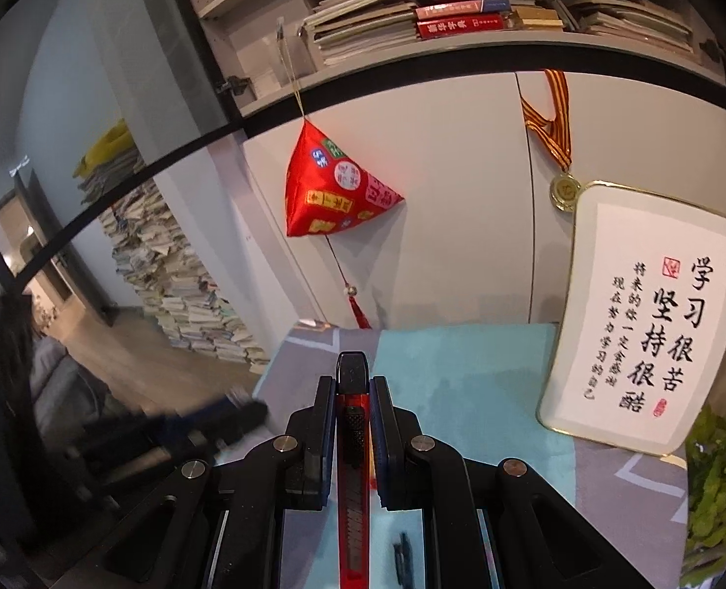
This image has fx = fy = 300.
Prompt: Is pixel 216,482 further away from the camera than the red utility knife seen at 352,482?
Response: no

Prompt: Camera distance of pixel 456,74?
Response: The image puts pixel 456,74 at a depth of 0.352 m.

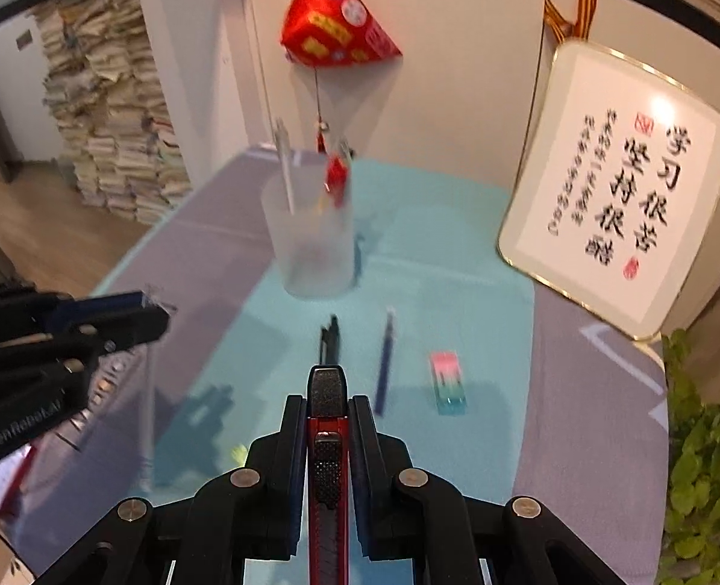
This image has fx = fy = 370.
Prompt: Is the red utility knife seen at 329,532 further away from the camera than pixel 528,385?
Response: no

Prompt: Camera distance of pixel 133,200?
Response: The image puts pixel 133,200 at a depth of 1.215 m.

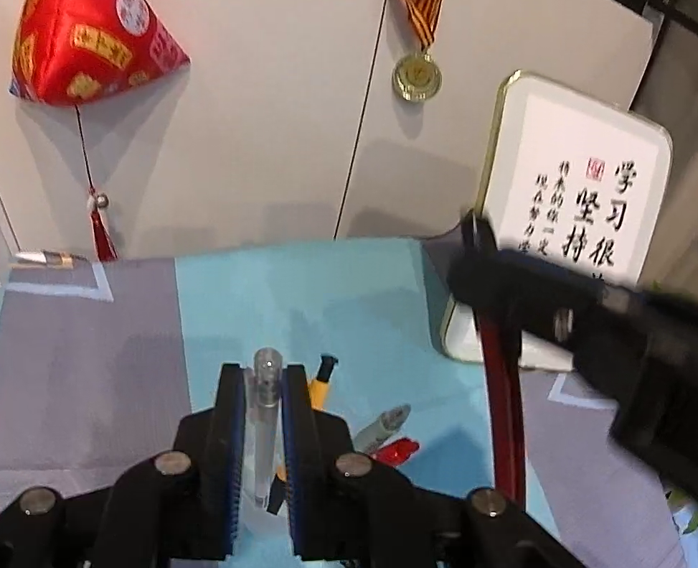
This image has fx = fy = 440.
Prompt: Is the red pyramid ornament seen at 90,36 further away from the camera than the medal seen at 417,75?
Response: no

Prompt: Camera distance of the grey marker seen at 381,423?
Response: The image puts the grey marker seen at 381,423 at a depth of 0.183 m.

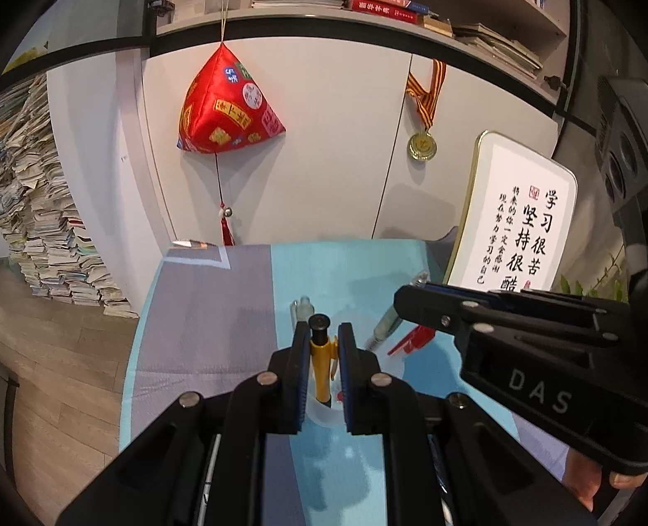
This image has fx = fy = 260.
Prompt: Is the tabletop seen at 210,327 further away from the camera than the yellow pen seen at 321,368?
Response: yes

Prompt: Camera distance of the grey-green pen seen at 388,324?
Response: The image puts the grey-green pen seen at 388,324 at a depth of 0.136 m.

